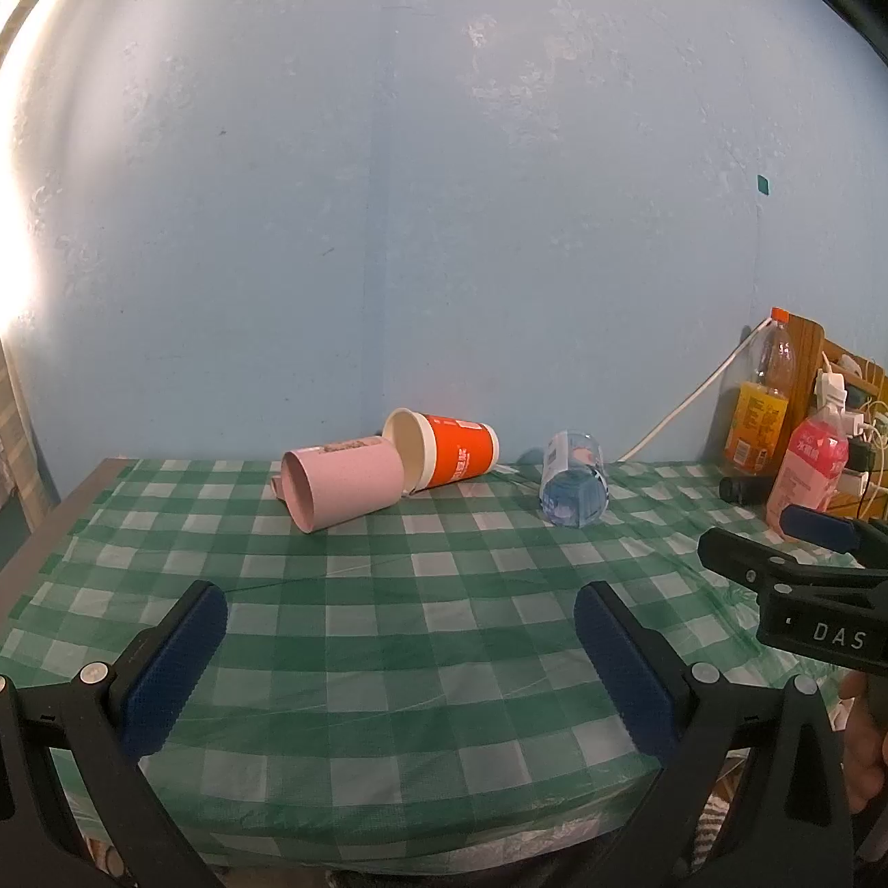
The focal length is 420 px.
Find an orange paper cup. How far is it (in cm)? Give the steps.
Pixel: (440, 448)
Opposite edges: (434, 415), (451, 481)
Span in pixels = √((451 − 434)² + (481 − 415)²) = 68 px
Actual span ≈ 7.0 cm
Distance from the camera = focal length × actual span / span in pixels = 420 × 7.0 / 68 = 43.2 cm
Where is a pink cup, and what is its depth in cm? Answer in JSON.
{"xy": [338, 482], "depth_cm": 34.7}
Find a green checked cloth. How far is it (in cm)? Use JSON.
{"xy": [399, 704], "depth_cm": 21.9}
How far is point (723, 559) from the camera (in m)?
0.137
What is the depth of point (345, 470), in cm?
35.3
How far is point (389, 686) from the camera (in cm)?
23.1
